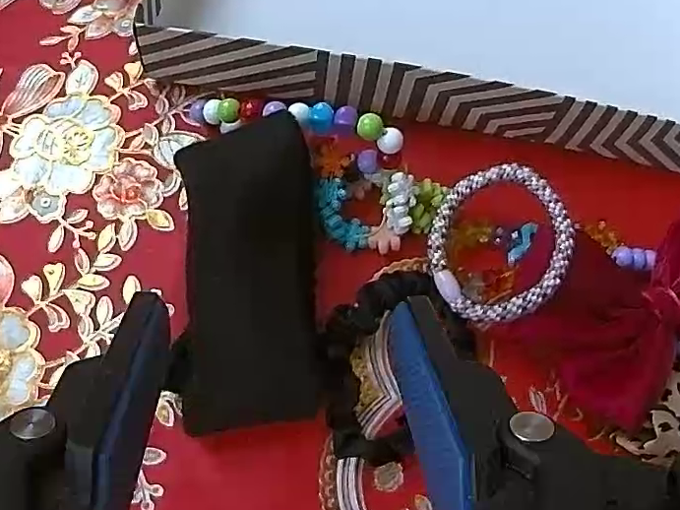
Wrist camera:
Lengthwise, the black pouch at <252, 284> comes in at around 10.2cm.
A gripper closing on the black pouch at <252, 284> needs an opening of about 4.5cm.
